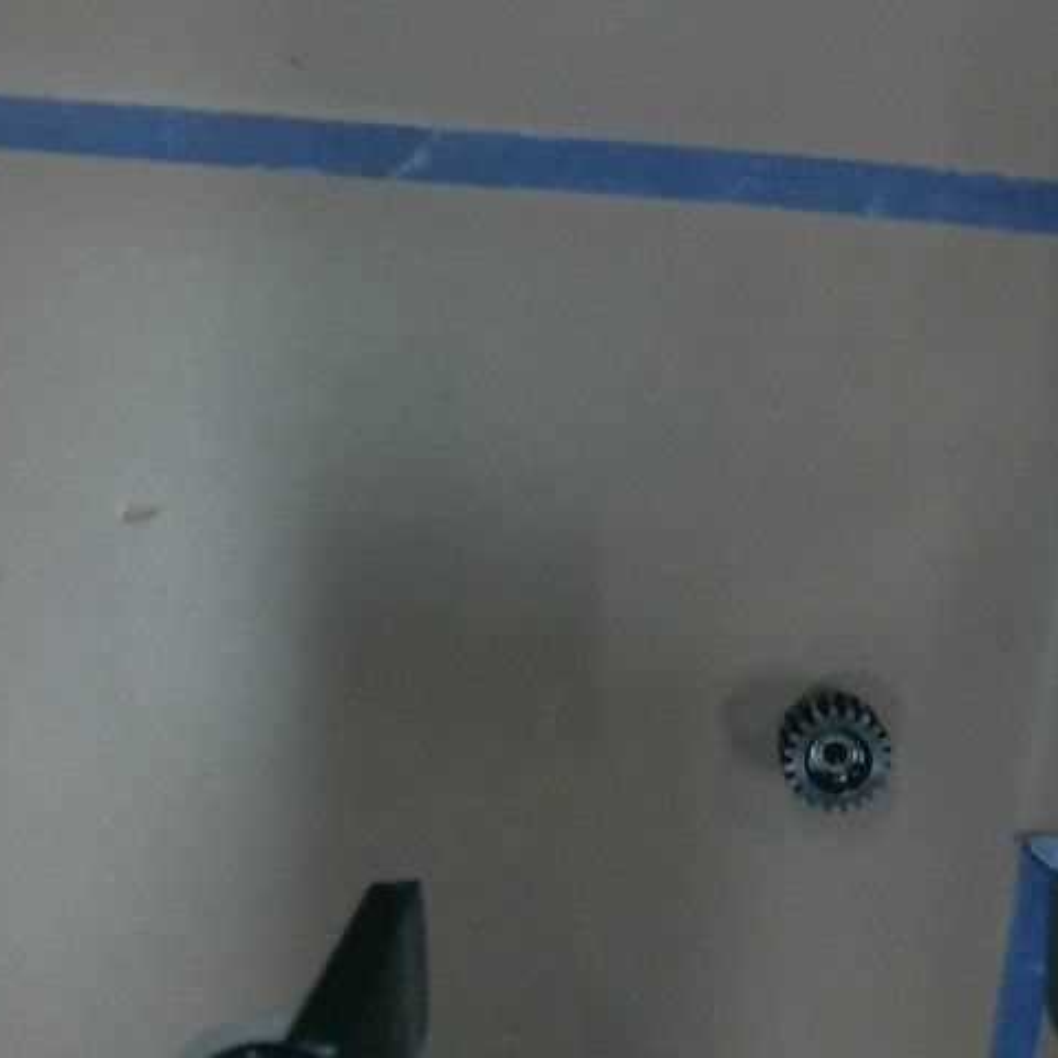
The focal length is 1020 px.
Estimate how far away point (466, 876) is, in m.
0.21
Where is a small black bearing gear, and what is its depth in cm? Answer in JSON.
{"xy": [836, 750], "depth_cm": 20.5}
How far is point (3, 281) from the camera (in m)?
0.20
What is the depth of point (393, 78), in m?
0.19
